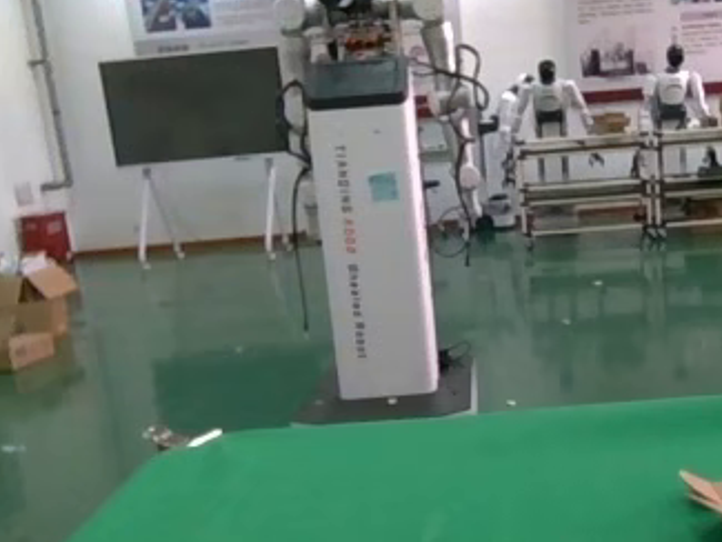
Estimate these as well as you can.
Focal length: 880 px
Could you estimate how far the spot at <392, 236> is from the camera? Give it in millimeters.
2832
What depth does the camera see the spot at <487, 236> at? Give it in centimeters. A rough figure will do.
601
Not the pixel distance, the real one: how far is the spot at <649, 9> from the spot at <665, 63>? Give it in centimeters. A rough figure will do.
41
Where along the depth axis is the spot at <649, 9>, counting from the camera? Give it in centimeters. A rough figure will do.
643
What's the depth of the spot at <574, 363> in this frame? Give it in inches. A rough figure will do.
137
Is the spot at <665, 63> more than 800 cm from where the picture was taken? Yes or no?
No
